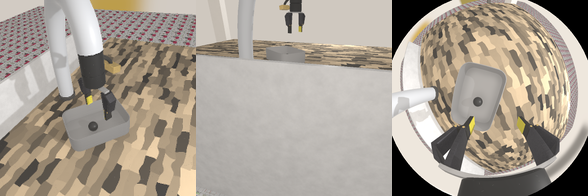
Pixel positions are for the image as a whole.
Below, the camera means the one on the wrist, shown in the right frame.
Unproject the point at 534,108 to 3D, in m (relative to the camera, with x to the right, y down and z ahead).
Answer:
(0.256, 0.058, 0.315)

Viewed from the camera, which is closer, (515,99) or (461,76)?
(461,76)

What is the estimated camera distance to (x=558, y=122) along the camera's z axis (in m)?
0.346

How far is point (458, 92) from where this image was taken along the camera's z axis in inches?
10.75

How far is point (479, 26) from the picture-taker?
22.7 centimetres

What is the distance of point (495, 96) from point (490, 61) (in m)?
0.169

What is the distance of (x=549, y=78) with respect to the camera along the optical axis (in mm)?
283

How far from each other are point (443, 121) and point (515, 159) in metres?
0.729

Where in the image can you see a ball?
(477, 101)

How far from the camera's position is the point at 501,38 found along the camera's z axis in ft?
0.817

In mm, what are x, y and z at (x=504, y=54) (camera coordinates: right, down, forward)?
(70, -216, 268)

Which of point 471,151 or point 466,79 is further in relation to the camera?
point 471,151

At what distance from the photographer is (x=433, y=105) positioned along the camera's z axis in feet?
1.031

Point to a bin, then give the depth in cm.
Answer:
(475, 87), 29.4 cm

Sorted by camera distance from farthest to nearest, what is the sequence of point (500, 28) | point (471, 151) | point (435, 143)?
point (471, 151), point (500, 28), point (435, 143)

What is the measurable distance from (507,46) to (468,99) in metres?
0.341

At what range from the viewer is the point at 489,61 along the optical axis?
0.276 m

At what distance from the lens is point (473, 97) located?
30.2cm

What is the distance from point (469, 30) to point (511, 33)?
257 millimetres
